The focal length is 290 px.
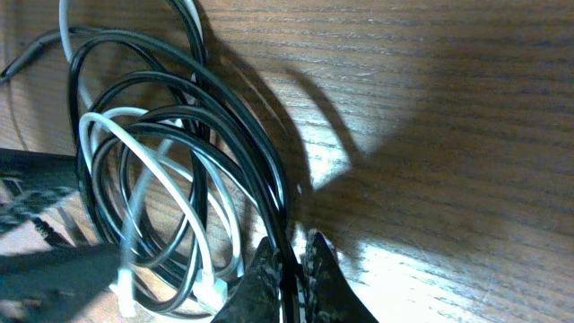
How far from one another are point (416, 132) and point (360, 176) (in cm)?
2.1

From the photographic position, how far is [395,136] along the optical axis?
0.279ft

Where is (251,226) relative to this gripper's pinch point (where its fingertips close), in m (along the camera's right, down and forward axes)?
(-0.013, -0.009, 0.020)

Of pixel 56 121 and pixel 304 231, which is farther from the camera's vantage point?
pixel 56 121

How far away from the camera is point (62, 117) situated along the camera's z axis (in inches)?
6.06

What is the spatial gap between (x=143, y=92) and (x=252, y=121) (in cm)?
6.0

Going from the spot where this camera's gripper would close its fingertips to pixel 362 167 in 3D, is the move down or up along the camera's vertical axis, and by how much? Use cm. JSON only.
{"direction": "up", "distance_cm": 3.3}

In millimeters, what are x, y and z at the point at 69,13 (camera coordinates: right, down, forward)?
(-98, -67, 132)

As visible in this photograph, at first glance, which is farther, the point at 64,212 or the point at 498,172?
the point at 64,212

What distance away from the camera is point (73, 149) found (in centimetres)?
15.1

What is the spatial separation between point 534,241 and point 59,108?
20.7 cm

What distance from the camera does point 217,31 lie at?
0.101 metres

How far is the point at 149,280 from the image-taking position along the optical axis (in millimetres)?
152

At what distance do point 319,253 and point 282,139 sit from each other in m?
0.042

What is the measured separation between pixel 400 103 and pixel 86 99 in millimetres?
143

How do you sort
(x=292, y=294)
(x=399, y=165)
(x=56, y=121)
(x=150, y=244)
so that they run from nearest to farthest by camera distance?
1. (x=292, y=294)
2. (x=399, y=165)
3. (x=150, y=244)
4. (x=56, y=121)

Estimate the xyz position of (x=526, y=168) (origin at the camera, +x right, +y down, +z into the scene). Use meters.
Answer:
(0.062, 0.002, 0.073)

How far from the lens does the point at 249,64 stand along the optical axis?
3.91 inches

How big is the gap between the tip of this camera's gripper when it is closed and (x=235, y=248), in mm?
28

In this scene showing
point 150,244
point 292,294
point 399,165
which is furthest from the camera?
point 150,244

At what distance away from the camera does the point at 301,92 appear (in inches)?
3.70

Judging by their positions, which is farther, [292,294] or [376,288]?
[376,288]

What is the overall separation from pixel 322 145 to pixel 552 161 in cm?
5.9

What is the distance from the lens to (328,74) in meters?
0.089

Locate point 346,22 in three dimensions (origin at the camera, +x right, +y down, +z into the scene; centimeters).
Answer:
(1.8, -3.9, 8.3)

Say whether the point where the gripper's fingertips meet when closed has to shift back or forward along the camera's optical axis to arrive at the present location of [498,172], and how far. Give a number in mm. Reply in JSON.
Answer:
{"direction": "back", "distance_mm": 19}

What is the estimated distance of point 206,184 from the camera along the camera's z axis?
112 mm
